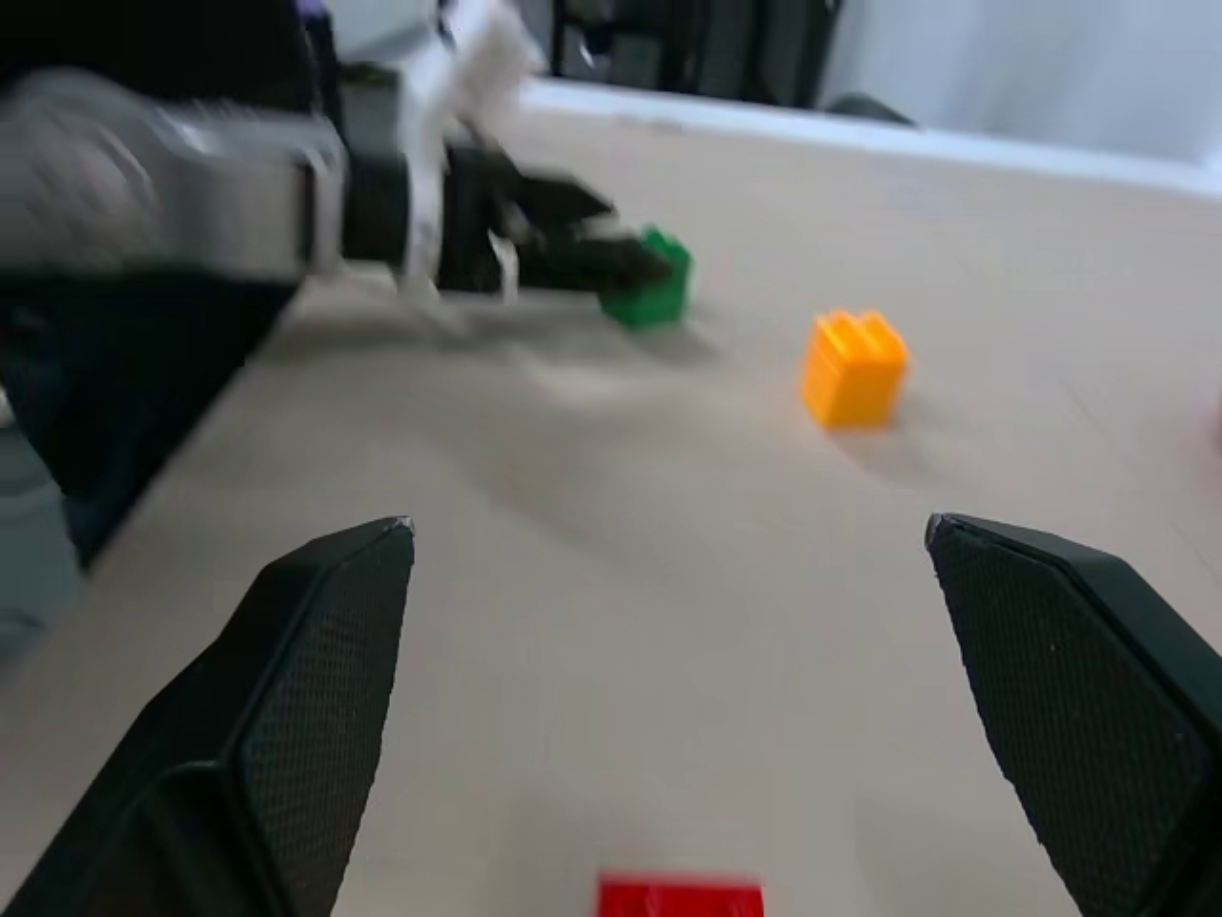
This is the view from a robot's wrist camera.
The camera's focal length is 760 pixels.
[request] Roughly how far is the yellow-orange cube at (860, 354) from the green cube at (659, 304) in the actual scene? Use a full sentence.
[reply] distance from the yellow-orange cube at (860, 354) to the green cube at (659, 304) is roughly 11.2 cm
